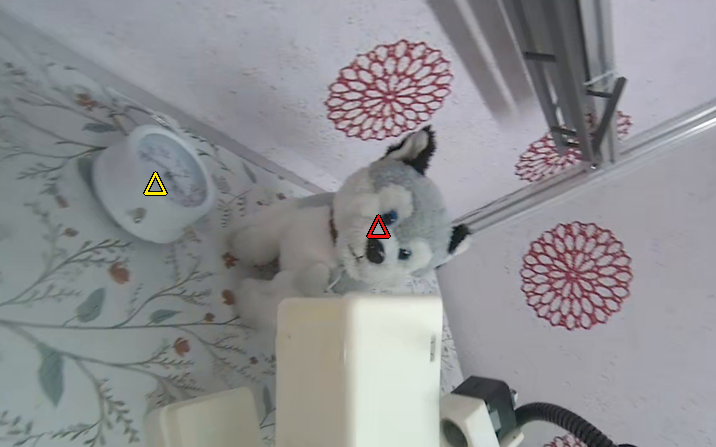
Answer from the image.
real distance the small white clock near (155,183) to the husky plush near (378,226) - 18.5 centimetres.
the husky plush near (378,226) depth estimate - 38.4 centimetres.
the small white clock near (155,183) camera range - 37.0 centimetres.
